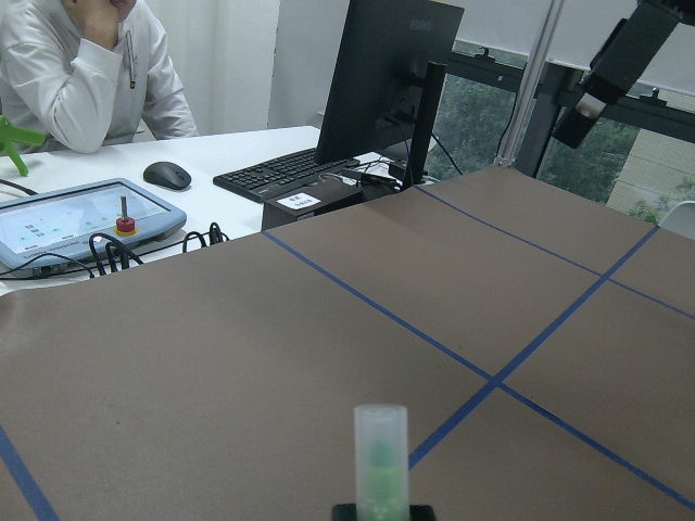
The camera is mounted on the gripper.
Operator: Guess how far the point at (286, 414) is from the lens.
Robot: Somewhere near 0.457 m.
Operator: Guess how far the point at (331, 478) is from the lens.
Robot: Somewhere near 0.407 m.
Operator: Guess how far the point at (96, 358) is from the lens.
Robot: Somewhere near 0.474 m.
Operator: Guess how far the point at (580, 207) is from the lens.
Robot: Somewhere near 1.133 m.
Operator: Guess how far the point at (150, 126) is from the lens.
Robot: Somewhere near 1.409 m.
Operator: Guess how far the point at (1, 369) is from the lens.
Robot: Somewhere near 0.443 m.
